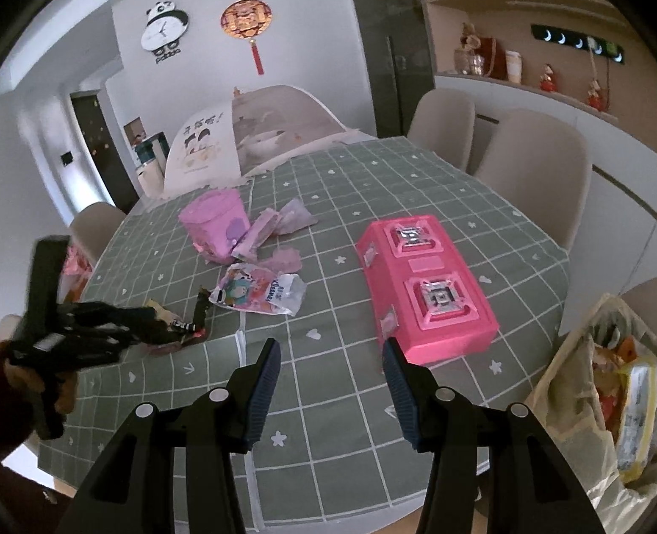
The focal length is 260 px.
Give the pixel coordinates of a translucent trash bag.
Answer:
[602,397]

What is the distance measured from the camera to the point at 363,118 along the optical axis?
6.363 feet

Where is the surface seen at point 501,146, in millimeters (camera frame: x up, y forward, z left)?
(418, 681, -583)

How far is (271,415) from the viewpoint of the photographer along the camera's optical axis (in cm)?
19.5

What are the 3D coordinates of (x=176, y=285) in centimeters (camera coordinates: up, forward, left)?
(-2.5, 35.6, 23.6)

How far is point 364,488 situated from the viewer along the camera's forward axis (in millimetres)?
139

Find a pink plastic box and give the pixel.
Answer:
(424, 287)

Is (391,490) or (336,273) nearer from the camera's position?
(391,490)

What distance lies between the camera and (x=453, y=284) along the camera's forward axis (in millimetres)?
216

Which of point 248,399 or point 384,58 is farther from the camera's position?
point 384,58

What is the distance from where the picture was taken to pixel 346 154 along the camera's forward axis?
0.611m

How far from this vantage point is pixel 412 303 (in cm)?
20.9

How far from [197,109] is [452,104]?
1.718 metres

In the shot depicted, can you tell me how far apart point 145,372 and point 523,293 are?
0.451 meters

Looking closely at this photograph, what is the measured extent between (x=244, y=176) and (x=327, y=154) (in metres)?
0.221

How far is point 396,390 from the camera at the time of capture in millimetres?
92

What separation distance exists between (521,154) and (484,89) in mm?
470

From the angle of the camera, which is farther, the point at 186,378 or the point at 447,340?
the point at 186,378

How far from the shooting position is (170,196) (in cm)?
70.4
